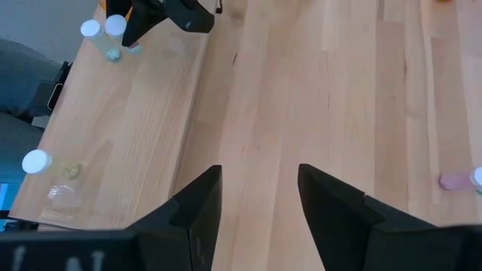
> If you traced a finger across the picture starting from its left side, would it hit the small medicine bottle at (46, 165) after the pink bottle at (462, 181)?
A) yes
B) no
B
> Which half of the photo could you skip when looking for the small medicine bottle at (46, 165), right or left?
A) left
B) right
B
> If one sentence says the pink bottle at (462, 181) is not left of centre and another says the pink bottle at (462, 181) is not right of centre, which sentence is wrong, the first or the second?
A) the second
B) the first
A
